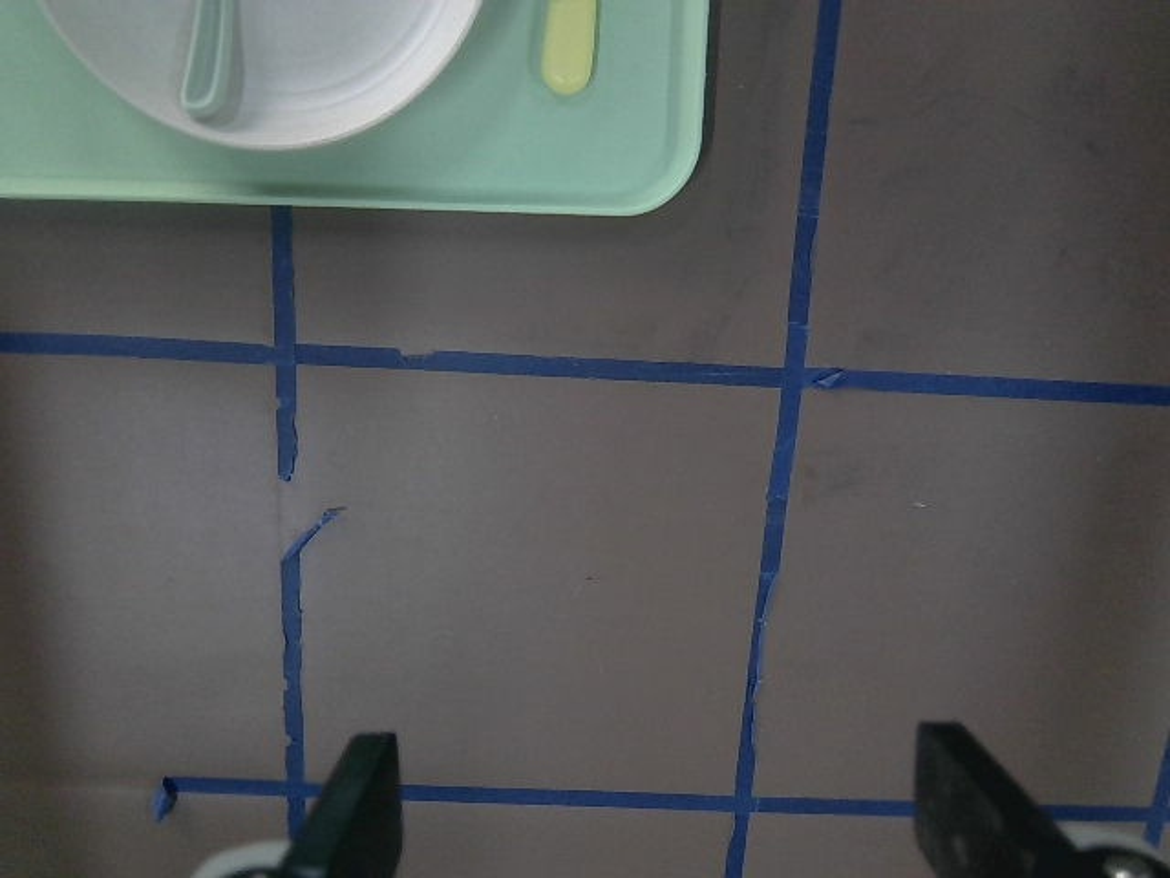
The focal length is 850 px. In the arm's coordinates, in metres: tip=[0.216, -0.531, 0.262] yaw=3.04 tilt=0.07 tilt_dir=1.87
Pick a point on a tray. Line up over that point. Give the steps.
Tray: at (489, 141)
Spot straight below the gripper: (602, 470)
Error right in the image: about -0.048 m
Error up in the image: about 0.154 m
Image right, in the arm's axes = (cos(yaw), sin(yaw)) = (cos(3.04), sin(3.04)) = (-0.995, 0.101)
Image up, in the arm's axes = (-sin(yaw), cos(yaw)) = (-0.101, -0.995)
Move = error right * image right + error up * image up = -0.048 * (-0.995, 0.101) + 0.154 * (-0.101, -0.995) = (0.032, -0.158) m
Target = tip + move = (0.216, -0.531) + (0.032, -0.158) = (0.248, -0.689) m
Length of the move = sqrt(0.032^2 + (-0.158)^2) = 0.161 m
Already lined up (within 0.02 m)? 0.161 >= 0.02, so no
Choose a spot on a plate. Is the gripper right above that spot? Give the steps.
Plate: at (322, 72)
Spot straight below the gripper: (602, 470)
Error right in the image: about -0.118 m
Error up in the image: about 0.182 m
Image right, in the arm's axes = (cos(yaw), sin(yaw)) = (cos(3.04), sin(3.04)) = (-0.995, 0.101)
Image up, in the arm's axes = (-sin(yaw), cos(yaw)) = (-0.101, -0.995)
Move = error right * image right + error up * image up = -0.118 * (-0.995, 0.101) + 0.182 * (-0.101, -0.995) = (0.099, -0.193) m
Target = tip + move = (0.216, -0.531) + (0.099, -0.193) = (0.315, -0.724) m
Length of the move = sqrt(0.099^2 + (-0.193)^2) = 0.217 m
Lined up (within 0.02 m)? 0.217 >= 0.02, so no
